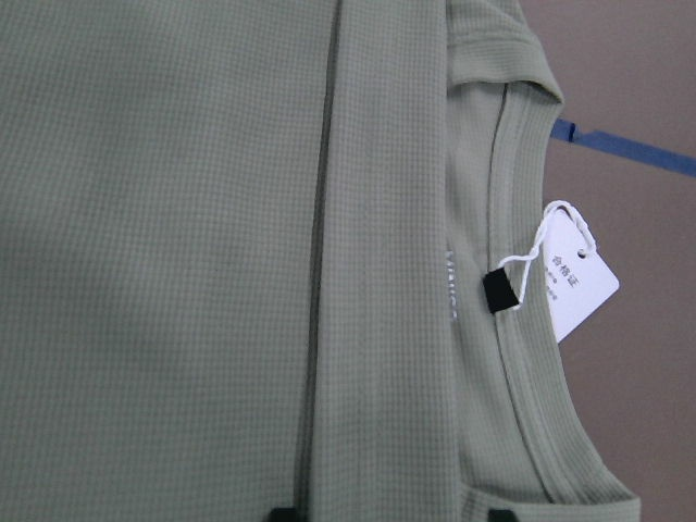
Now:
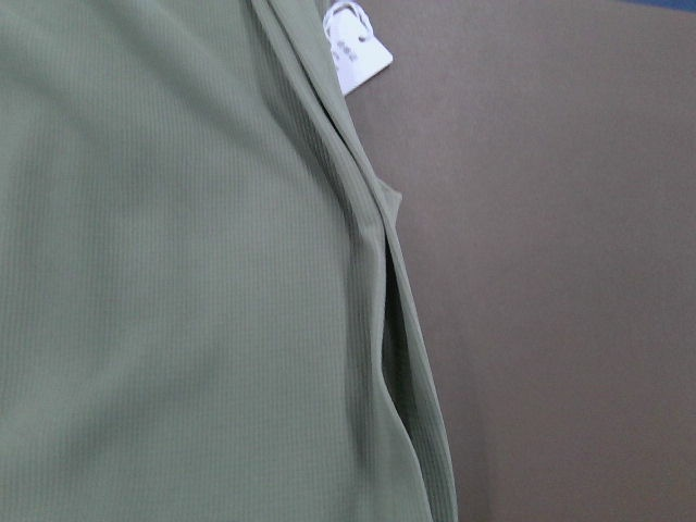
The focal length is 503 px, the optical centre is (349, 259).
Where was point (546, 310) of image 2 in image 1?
out of view
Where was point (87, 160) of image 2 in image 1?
[291, 439]
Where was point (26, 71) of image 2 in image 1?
[205, 292]
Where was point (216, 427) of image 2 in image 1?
out of view
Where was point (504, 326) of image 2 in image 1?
out of view
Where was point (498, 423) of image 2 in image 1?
out of view
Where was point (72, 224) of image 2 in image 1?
out of view
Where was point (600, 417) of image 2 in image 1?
out of view
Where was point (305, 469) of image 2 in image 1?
out of view
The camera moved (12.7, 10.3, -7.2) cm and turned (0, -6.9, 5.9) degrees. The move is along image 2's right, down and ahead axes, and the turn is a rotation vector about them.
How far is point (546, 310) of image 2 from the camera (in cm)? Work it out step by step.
Same point in image 1: out of view, so can't triangulate
Depth by eye ≈ 24.6 cm
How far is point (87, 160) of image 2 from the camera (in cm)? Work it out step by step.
Same point in image 1: (291, 439)
Lens distortion: small
With the camera's turn undone = (291, 439) rotated by (0, 6.9, -5.9) degrees = (370, 440)
Shift in x = 370 − 87 = 283 px
Pixels from centre = 370 − 349 = 21 px
Depth = (focal length × move right − pixels from centre × move ahead) ÷ shift = (503 × 12.7 − 21 × (-7.2)) ÷ 283 = (6388.1 − (-151.2)) ÷ 283 = 6539.3 ÷ 283 = 23.1 cm
